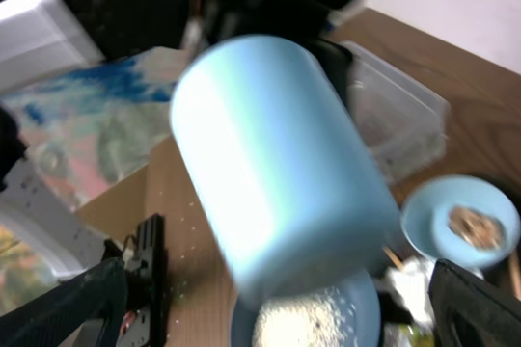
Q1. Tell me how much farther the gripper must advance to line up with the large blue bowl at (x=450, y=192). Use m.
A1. Estimated 0.286 metres.

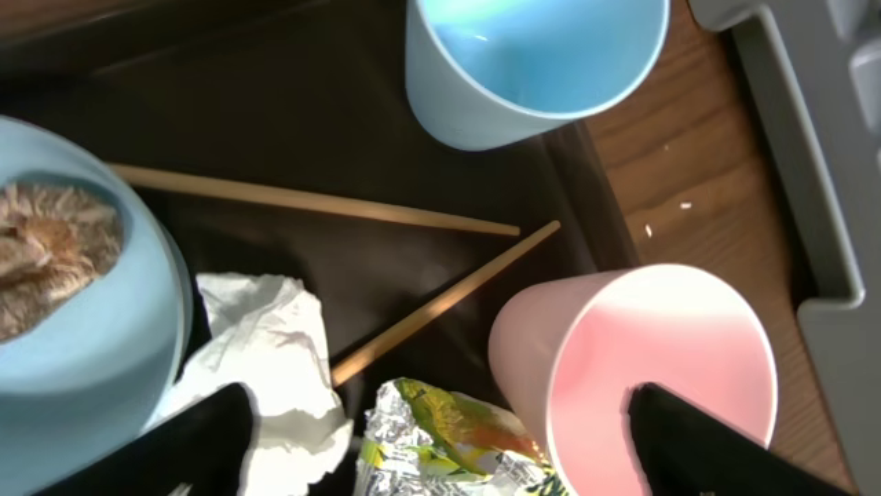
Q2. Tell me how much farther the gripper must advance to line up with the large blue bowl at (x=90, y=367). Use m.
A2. Estimated 0.057 metres.

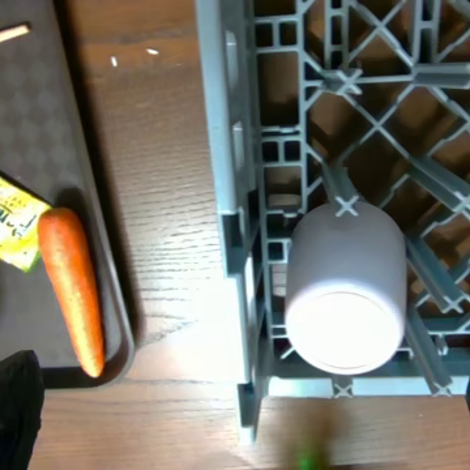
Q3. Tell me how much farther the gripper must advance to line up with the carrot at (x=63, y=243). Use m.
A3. Estimated 0.181 metres.

